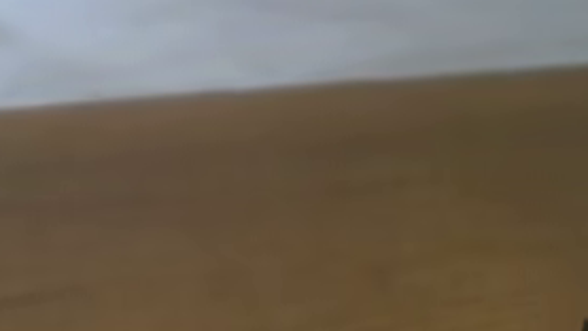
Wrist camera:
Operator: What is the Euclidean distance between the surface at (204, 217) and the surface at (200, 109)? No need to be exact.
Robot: I get 171 mm.
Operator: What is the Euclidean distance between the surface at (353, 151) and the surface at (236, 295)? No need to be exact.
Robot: I get 195 mm.
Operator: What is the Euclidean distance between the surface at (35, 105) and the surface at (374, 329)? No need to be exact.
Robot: I get 391 mm.
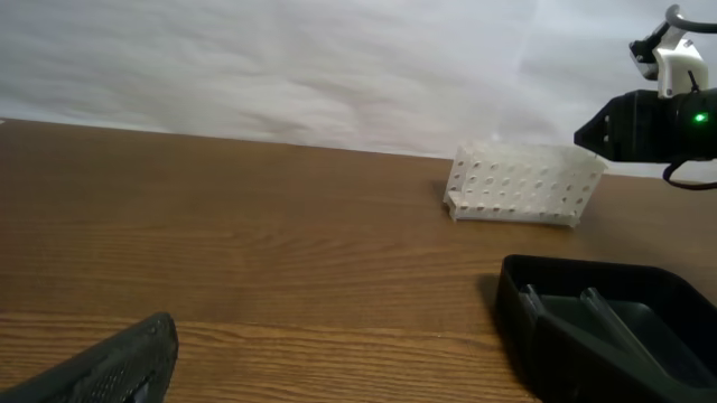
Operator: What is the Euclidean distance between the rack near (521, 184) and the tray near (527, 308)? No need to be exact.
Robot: I get 212 mm.
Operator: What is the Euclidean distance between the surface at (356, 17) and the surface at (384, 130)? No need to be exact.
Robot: I get 180 mm.
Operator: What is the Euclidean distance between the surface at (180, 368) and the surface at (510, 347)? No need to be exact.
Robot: I get 264 mm.
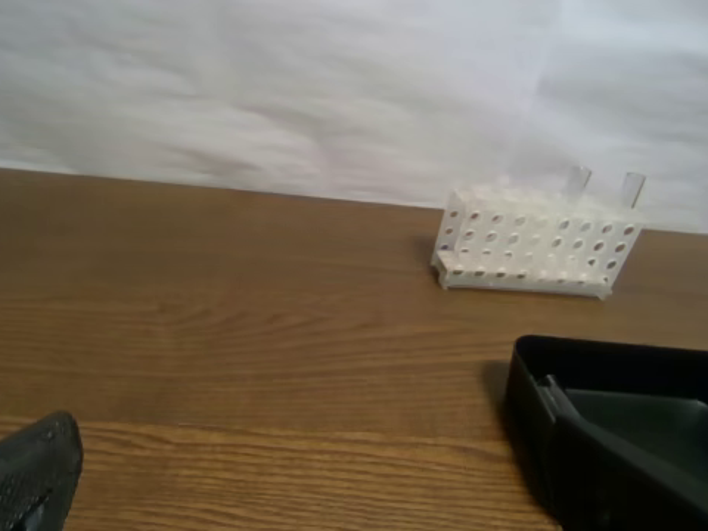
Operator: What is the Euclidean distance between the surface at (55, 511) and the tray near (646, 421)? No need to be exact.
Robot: I get 395 mm.
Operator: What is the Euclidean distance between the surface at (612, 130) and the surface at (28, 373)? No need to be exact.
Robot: I get 681 mm.
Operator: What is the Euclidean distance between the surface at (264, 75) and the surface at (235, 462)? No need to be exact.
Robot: I get 435 mm.
